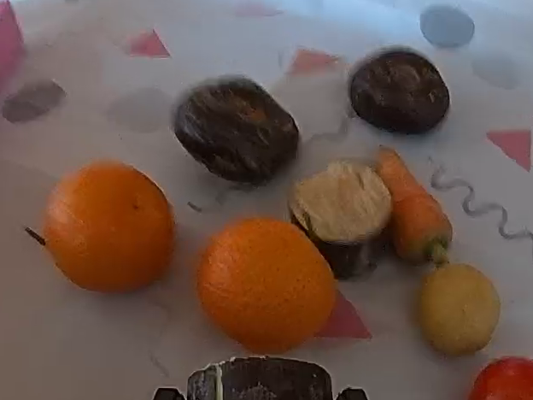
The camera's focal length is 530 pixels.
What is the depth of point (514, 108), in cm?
22.9
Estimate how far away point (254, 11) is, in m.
0.268
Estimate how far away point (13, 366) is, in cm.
15.1
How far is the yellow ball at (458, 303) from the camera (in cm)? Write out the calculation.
Real size: about 2.7 cm
Edge pixels: (458, 264), (458, 355)
Apparent size = 355 - 264 = 91 px
Distance from the camera = focal length * real size / apparent size = 530 * 2.7 / 91 = 15.7 cm
